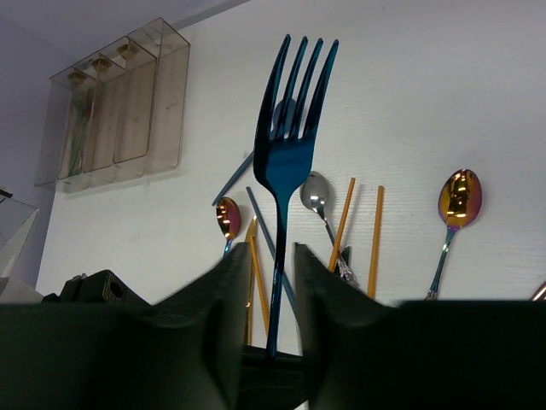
The distance separating the blue fork at (x=287, y=162) from the fingertips is four centimetres.
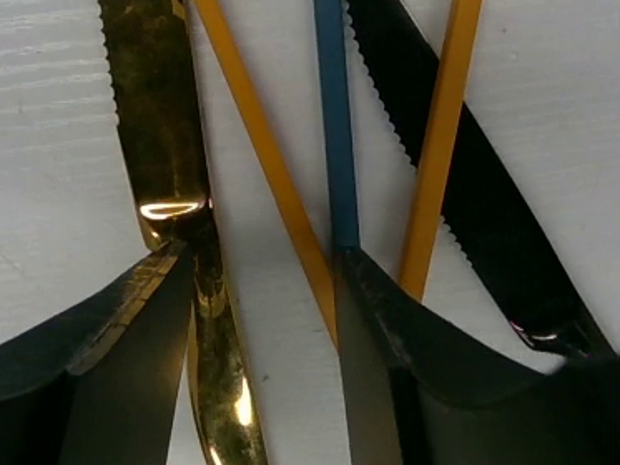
The distance separating the orange stick at (x=235, y=73) from the fingertips is four centimetres.
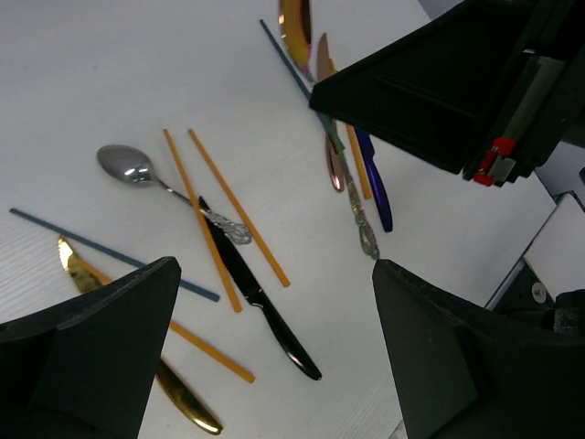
The distance separating the thin blue stick at (x=110, y=251) from the fingertips is twenty-two centimetres.
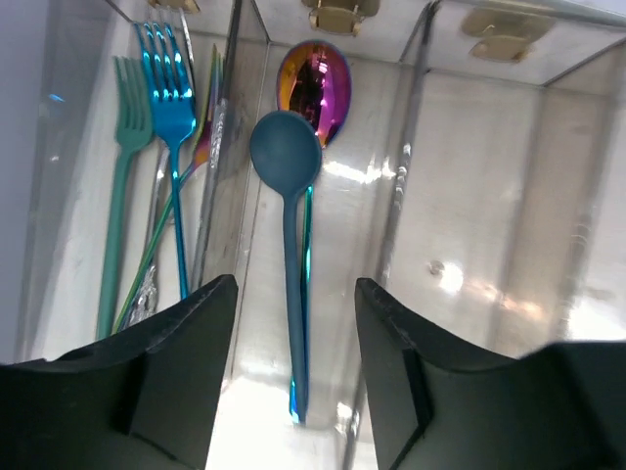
The distance separating the iridescent pink spoon at (x=315, y=84) from the fingertips is eleven centimetres.
